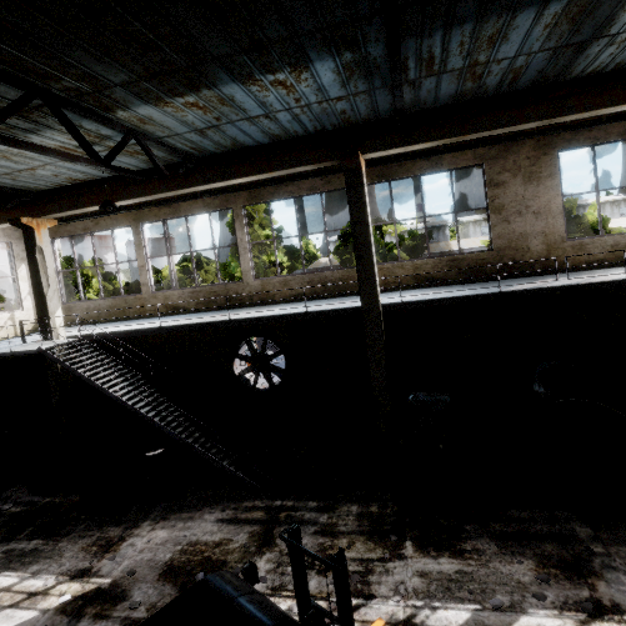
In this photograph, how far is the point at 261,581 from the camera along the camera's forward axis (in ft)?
24.4

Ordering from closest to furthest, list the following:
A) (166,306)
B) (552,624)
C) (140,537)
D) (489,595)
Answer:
(552,624) < (489,595) < (140,537) < (166,306)

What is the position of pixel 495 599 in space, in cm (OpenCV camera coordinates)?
(276, 426, 642)

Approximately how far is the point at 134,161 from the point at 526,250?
509 inches

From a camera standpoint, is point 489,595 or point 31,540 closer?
point 489,595

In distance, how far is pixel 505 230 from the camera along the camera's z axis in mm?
11732

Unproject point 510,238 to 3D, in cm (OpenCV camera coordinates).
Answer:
(590, -232, 1174)

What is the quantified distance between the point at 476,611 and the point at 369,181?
10.6 metres

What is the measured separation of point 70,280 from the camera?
156ft

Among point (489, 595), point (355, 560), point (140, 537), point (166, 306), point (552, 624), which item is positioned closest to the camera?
point (552, 624)

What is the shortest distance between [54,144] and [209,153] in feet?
14.6

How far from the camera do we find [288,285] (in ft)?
44.7

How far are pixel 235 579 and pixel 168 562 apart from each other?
4.73 m

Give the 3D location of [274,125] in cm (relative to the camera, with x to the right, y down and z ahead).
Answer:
(-115, -564, 1143)

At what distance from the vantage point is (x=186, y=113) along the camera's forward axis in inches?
387

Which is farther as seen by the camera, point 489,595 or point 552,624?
point 489,595

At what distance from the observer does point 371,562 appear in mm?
7504

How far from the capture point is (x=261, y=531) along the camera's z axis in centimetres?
876

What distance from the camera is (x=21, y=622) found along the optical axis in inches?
289

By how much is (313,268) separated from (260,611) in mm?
31822

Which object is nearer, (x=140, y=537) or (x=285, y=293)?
(x=140, y=537)

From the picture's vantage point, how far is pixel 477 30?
758 cm

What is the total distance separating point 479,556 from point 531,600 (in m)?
1.03
